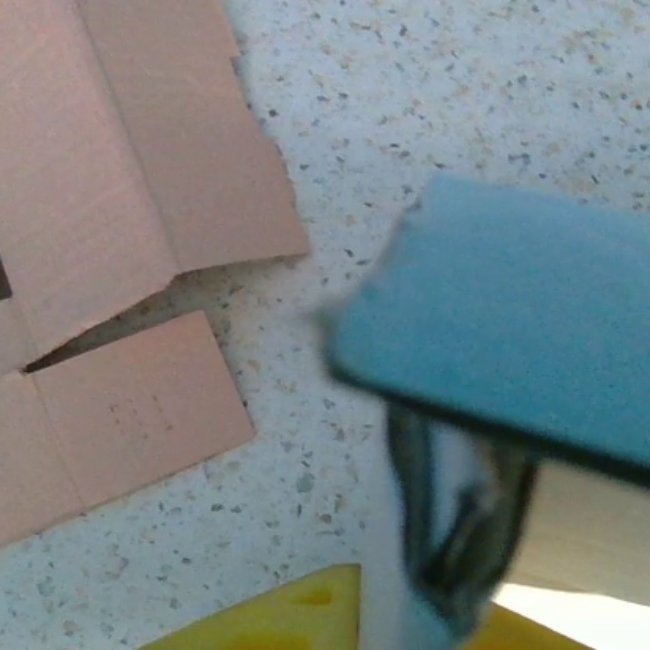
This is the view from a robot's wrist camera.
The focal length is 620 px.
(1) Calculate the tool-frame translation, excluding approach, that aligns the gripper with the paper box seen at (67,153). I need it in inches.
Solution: left 2.9 / up 2.1
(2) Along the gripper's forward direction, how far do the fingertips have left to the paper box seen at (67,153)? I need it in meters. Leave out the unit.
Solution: 0.084
